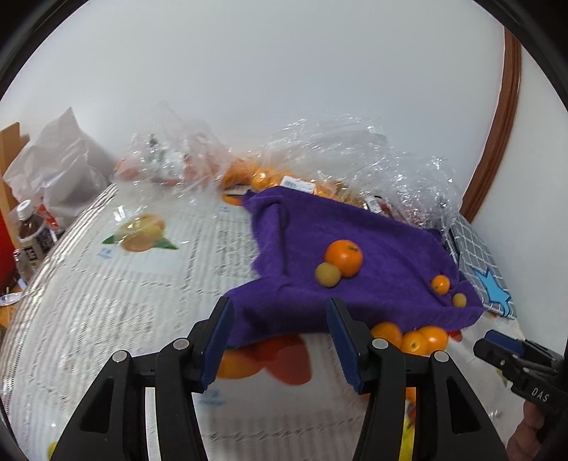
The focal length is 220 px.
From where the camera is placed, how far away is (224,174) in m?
0.320

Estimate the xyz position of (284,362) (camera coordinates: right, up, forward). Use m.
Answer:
(0.003, -0.087, 0.146)

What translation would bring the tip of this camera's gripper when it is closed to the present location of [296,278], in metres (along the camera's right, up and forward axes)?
(0.016, 0.002, 0.087)

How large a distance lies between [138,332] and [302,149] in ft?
1.292

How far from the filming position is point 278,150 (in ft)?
1.243

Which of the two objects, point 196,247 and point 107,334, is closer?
point 107,334

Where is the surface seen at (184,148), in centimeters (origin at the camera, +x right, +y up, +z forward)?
(-13.6, 13.8, 26.4)

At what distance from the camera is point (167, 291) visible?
0.165 meters

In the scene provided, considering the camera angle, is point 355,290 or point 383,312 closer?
point 383,312

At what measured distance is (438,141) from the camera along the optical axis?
43.3 centimetres

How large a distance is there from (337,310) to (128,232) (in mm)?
218

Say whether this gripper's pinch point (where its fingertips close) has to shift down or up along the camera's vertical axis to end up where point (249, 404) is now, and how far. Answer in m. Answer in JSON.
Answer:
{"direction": "down", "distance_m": 0.068}

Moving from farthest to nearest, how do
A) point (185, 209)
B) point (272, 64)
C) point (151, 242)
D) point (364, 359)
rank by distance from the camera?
point (272, 64) > point (185, 209) > point (151, 242) > point (364, 359)

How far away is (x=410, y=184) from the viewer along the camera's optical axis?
15.90 inches

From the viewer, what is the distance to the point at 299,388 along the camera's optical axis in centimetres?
13.1

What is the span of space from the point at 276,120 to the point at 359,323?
0.412 m

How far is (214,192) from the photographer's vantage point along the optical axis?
31.9 cm

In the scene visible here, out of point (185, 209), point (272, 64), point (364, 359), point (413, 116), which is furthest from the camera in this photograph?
point (413, 116)

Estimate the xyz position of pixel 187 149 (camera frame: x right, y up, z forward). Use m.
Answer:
(-0.131, 0.136, 0.267)

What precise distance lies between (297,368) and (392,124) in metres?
0.524

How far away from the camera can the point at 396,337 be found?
15.6 centimetres

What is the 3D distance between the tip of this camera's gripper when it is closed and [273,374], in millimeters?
57

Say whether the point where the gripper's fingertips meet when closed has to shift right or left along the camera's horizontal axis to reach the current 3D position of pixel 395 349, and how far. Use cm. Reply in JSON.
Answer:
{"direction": "right", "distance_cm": 4.4}

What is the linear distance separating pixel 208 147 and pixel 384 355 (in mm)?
322

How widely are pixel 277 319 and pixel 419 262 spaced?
0.290m

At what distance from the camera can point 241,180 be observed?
1.212ft

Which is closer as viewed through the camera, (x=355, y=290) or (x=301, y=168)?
(x=355, y=290)
